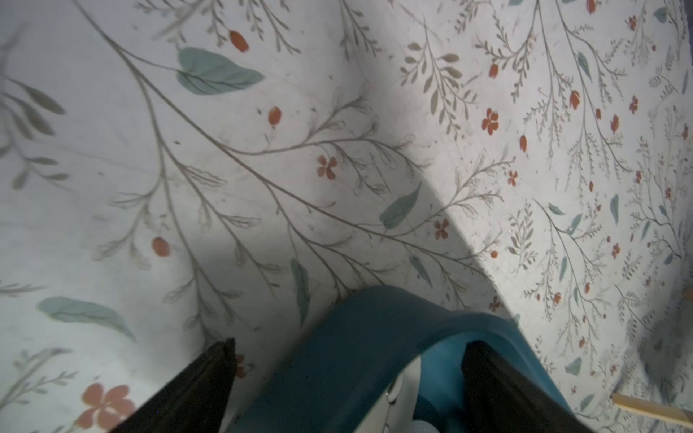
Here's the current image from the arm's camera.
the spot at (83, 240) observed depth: 91 millimeters
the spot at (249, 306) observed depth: 118 millimeters
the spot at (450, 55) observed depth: 150 millimeters
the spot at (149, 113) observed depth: 95 millimeters
